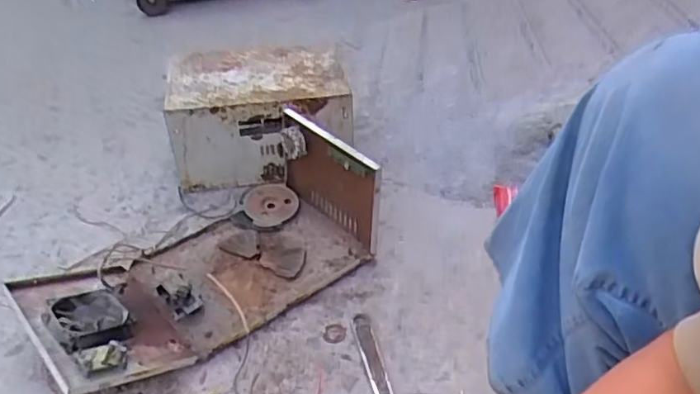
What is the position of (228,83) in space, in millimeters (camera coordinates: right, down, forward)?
(-198, -186, 1025)

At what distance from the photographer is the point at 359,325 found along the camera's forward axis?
823mm

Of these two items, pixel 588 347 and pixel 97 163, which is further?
pixel 97 163

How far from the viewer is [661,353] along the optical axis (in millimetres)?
310

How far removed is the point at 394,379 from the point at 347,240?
0.255m

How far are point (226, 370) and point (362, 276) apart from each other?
0.765ft

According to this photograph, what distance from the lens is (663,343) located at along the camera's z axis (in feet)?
1.027

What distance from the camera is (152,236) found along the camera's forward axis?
3.187ft

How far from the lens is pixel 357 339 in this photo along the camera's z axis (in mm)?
808

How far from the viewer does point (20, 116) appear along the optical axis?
120.9cm

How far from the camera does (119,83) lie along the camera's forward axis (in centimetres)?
134.9

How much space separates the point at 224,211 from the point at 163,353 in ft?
0.953

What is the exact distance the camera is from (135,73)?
139.0 centimetres

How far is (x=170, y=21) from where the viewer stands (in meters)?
1.577

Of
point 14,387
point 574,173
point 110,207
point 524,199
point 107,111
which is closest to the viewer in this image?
point 574,173

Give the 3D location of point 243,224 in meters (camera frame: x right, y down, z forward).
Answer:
(-0.164, 0.043, 0.969)

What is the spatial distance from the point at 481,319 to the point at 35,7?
4.248 ft

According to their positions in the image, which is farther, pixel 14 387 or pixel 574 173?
pixel 14 387

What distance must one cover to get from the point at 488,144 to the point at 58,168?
2.442 ft

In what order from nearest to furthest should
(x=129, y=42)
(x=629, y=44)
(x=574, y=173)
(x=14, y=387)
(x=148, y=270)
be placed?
(x=574, y=173), (x=14, y=387), (x=148, y=270), (x=629, y=44), (x=129, y=42)

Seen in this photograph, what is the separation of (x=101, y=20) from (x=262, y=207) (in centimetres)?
88.2

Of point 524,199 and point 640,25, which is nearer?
point 524,199

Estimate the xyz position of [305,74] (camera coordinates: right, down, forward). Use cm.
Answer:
(-7.5, -21.0, 105.7)
